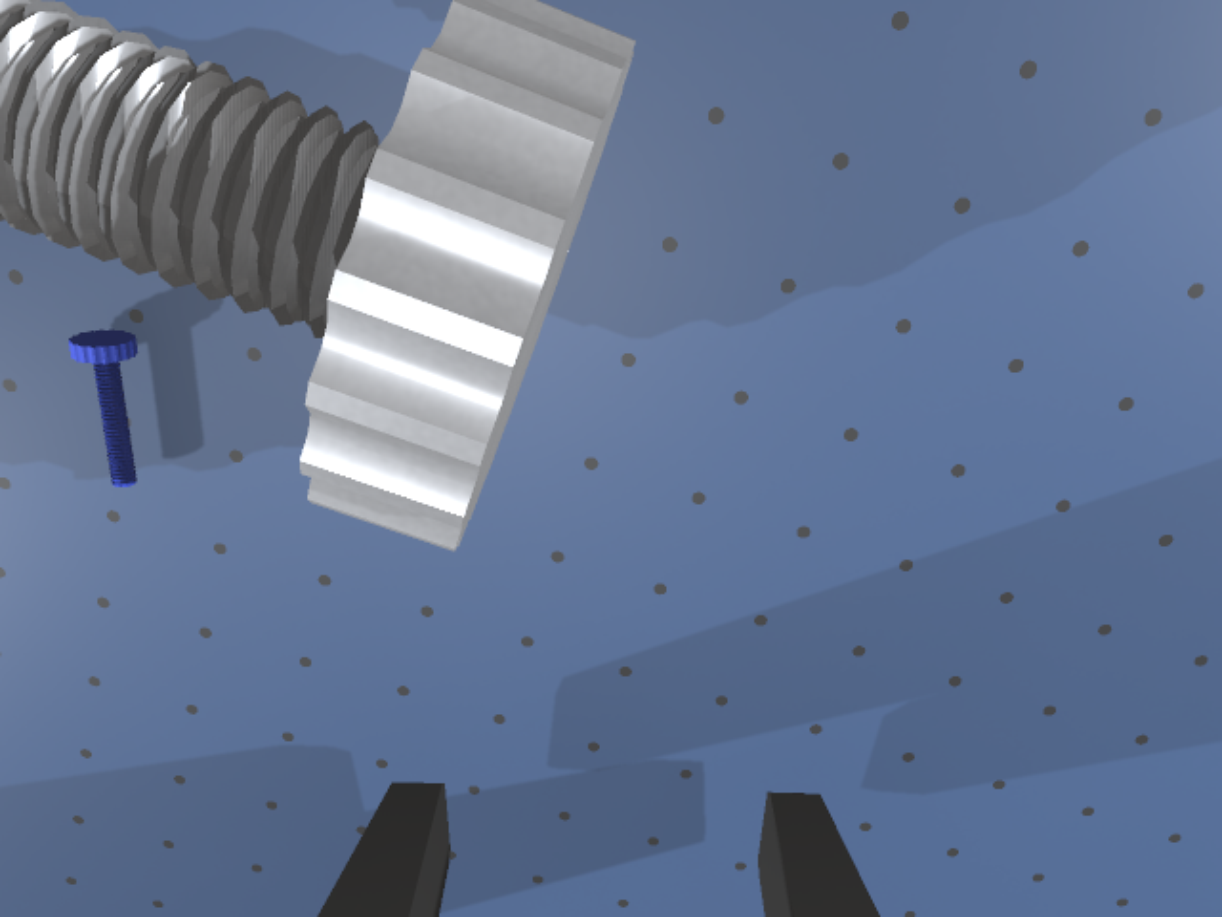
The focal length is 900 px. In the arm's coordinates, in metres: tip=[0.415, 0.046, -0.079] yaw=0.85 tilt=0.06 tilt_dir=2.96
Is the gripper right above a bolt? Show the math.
Bolt: at (111, 394)
Going straight down, the gripper lands at: (608, 774)
Gap right in the image: about -0.061 m
Gap up in the image: about 0.061 m
Image right, in the arm's axes = (cos(yaw), sin(yaw)) = (cos(0.85), sin(0.85)) = (0.660, 0.751)
Image up, in the arm's axes = (-sin(yaw), cos(yaw)) = (-0.751, 0.660)
Move = gap right * image right + gap up * image up = -0.061 * (0.660, 0.751) + 0.061 * (-0.751, 0.660) = (-0.086, -0.006) m
Goal = tip + move = (0.415, 0.046) + (-0.086, -0.006) = (0.329, 0.040) m
Length of the move = sqrt((-0.086)^2 + (-0.006)^2) = 0.086 m
Lined up (within 0.02 m)? 0.086 >= 0.02, so no
